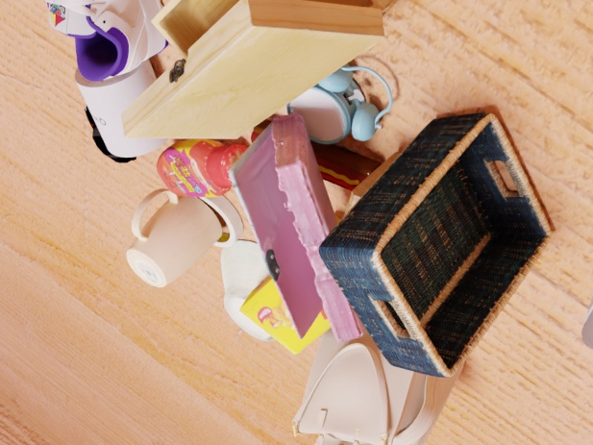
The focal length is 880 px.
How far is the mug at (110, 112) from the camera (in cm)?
101.0
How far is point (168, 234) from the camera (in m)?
1.052
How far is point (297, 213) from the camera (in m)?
0.836
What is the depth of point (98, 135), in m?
1.105
